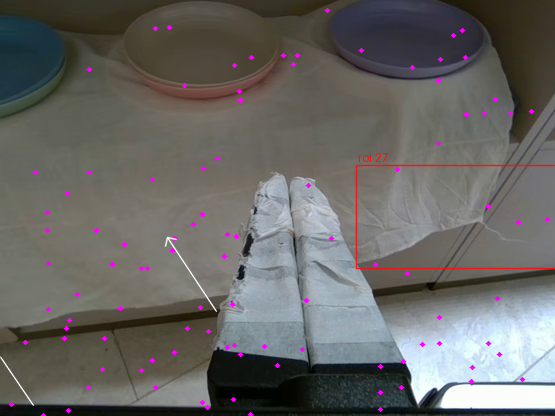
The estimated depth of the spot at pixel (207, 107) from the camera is 44 cm.
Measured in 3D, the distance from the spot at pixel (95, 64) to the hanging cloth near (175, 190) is 21 cm.
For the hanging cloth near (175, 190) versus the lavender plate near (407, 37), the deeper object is the lavender plate.
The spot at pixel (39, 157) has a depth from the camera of 40 cm.
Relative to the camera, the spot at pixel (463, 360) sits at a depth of 72 cm.
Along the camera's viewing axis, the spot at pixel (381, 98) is 46 cm out.
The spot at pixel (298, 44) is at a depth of 52 cm.
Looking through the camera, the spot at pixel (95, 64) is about 47 cm away.
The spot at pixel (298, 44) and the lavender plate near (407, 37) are 15 cm apart.
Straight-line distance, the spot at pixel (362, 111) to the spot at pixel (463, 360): 54 cm.
